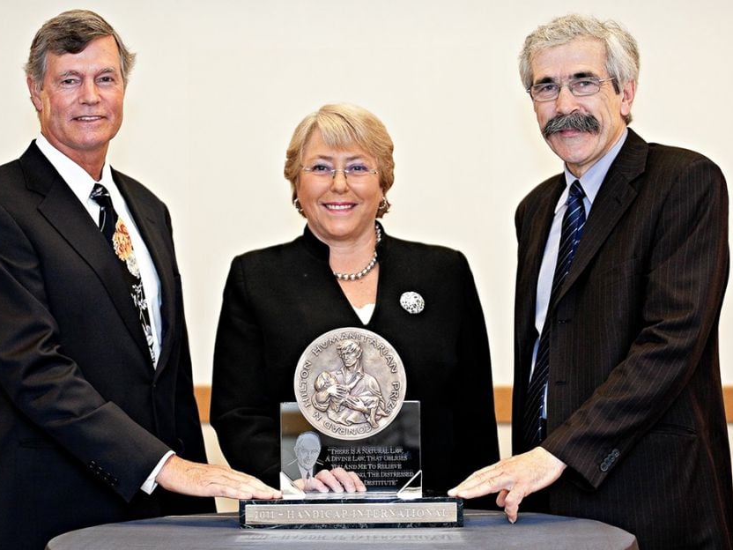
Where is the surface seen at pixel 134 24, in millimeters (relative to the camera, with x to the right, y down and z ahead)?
(-955, -1031, 4487)

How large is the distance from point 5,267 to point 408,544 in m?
1.19

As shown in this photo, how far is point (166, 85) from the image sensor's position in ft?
14.7

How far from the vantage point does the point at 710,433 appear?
272 centimetres

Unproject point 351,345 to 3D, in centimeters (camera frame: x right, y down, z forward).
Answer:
(-3, 16, 248)

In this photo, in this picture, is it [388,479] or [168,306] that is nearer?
[388,479]

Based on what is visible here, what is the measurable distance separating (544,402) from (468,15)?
2146 mm

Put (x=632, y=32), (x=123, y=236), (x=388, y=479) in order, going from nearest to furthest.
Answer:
1. (x=388, y=479)
2. (x=123, y=236)
3. (x=632, y=32)

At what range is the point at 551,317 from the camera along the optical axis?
9.13 ft

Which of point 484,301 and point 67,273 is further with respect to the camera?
point 484,301

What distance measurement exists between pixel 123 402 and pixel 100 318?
0.22 m

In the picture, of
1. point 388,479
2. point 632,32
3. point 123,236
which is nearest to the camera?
point 388,479

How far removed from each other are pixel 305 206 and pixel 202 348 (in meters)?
1.57

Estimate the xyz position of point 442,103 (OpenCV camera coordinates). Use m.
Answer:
(0.31, -0.70, 4.47)

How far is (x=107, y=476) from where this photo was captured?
8.29ft

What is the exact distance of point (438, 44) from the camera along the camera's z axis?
175 inches

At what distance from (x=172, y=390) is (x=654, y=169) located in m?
1.38

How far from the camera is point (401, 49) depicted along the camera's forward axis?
445cm

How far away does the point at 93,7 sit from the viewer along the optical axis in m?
4.51

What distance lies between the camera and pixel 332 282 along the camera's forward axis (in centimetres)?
307

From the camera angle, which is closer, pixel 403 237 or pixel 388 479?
pixel 388 479

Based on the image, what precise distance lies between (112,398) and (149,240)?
476mm

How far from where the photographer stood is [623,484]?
259 centimetres
